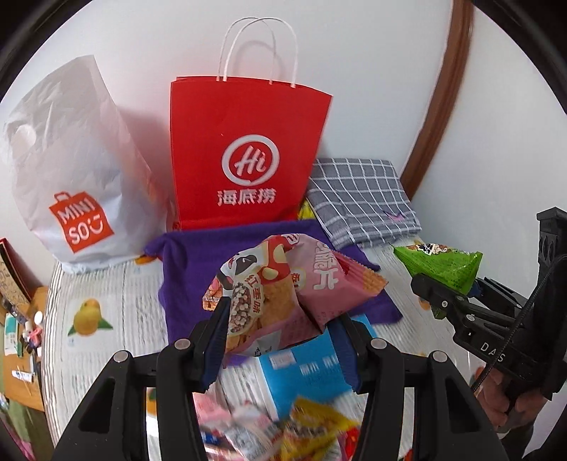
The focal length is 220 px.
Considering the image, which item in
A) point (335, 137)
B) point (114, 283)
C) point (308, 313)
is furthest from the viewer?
point (335, 137)

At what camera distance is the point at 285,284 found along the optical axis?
0.318ft

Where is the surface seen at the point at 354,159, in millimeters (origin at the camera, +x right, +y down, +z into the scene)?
(197, -227, 509)

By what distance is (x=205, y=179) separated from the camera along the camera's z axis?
291 mm

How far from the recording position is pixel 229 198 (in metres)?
0.333

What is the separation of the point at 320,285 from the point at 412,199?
0.744m

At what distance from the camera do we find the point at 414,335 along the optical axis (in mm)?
310

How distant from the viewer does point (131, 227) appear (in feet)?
0.862

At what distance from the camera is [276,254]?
0.103 metres

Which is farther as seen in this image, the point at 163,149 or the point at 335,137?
the point at 335,137

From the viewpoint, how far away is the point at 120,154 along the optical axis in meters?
0.198

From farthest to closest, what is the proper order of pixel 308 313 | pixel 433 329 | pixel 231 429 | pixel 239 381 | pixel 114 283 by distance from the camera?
1. pixel 433 329
2. pixel 114 283
3. pixel 239 381
4. pixel 231 429
5. pixel 308 313

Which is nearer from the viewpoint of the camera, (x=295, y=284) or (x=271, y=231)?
(x=295, y=284)

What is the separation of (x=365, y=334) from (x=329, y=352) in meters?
0.162

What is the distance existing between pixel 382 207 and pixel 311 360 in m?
0.422

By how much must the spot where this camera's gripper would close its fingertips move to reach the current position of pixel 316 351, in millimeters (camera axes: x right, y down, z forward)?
(41, 80, 87)

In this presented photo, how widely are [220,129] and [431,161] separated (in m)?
0.663

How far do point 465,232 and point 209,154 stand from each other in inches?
27.99

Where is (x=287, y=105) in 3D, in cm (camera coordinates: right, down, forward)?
(1.1, -18.9, 24.8)

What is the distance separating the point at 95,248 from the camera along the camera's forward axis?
238mm

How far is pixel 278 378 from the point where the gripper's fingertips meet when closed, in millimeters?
116

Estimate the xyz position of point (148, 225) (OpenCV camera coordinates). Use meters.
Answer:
(-0.203, -0.032, 0.293)

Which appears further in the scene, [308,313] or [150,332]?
[150,332]

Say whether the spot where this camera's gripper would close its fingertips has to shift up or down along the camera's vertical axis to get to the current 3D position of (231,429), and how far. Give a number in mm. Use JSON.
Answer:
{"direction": "down", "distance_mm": 154}

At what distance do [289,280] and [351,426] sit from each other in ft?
0.565

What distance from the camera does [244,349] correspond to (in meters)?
0.094

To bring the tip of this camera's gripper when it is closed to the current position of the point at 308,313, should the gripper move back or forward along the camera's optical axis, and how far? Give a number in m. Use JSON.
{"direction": "back", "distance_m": 0.034}
